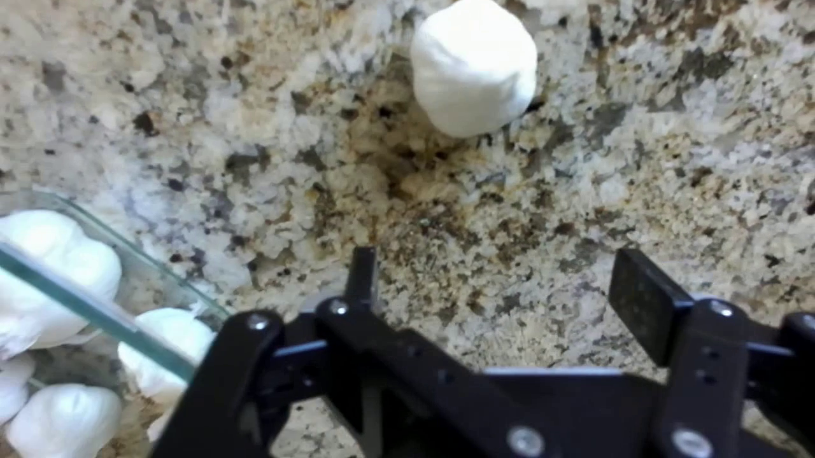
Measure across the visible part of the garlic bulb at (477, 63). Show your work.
Real size ≈ 4.5 cm
Edge pixels: (416, 96), (530, 36)
Size in pixels = √((530 − 416)² + (96 − 36)²) = 129 px
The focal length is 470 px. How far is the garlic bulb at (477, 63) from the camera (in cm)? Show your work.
Distance from the camera = focal length × real size / size in pixels = 470 × 4.5 / 129 = 16.4 cm
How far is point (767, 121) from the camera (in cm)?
20.5
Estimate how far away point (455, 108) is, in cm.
16.9
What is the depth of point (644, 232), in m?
0.230
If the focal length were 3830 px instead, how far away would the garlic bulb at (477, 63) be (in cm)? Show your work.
Distance from the camera = focal length × real size / size in pixels = 3830 × 4.5 / 129 = 133.6 cm
